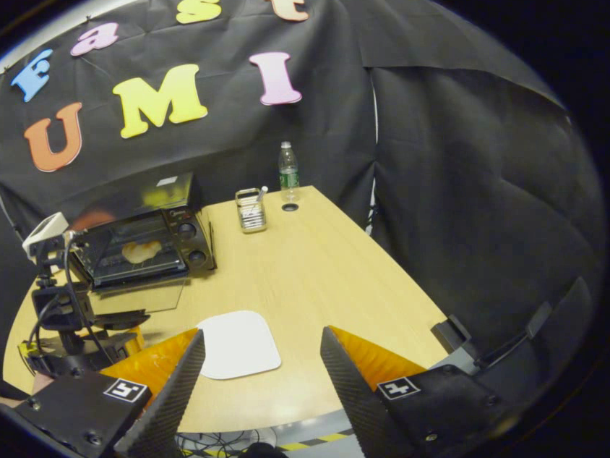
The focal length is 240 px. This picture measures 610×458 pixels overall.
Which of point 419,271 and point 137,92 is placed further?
point 419,271

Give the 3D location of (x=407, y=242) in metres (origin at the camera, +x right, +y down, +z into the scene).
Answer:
(0.489, 0.065, 1.033)

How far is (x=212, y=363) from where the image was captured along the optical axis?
288 mm

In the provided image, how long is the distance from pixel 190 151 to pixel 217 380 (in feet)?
2.842

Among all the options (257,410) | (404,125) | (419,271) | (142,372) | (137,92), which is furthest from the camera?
(419,271)

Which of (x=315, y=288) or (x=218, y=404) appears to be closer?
(x=218, y=404)

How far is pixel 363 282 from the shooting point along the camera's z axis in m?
0.453

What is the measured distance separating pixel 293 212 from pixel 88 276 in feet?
2.029

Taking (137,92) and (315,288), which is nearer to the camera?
(315,288)

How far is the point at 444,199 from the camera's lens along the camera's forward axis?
791 millimetres

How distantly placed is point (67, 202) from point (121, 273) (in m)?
0.619

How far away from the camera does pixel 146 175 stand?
2.457 feet

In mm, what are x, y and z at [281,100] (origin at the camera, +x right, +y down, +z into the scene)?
(-67, -601, 830)

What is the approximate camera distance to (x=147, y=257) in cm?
45.9

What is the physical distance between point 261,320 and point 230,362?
10.4 cm

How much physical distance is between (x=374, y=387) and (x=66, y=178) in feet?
3.744

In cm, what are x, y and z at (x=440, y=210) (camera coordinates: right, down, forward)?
(55.1, -8.9, 82.2)

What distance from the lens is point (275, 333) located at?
354mm

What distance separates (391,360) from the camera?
93mm

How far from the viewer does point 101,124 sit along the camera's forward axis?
562 millimetres

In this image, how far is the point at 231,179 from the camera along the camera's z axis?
2.959 ft

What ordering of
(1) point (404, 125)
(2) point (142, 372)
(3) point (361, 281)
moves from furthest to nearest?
(1) point (404, 125) → (3) point (361, 281) → (2) point (142, 372)

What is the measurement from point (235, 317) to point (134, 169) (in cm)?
78.6
